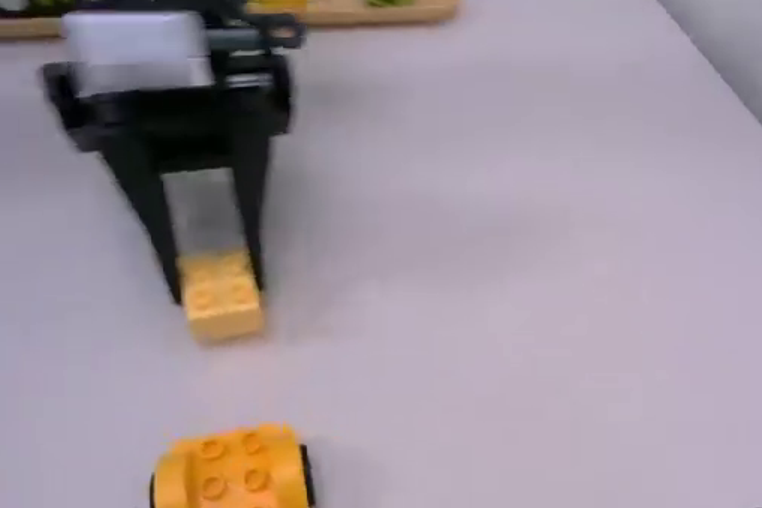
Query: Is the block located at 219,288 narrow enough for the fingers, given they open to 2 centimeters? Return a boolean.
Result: false
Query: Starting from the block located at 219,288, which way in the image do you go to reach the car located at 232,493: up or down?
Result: down
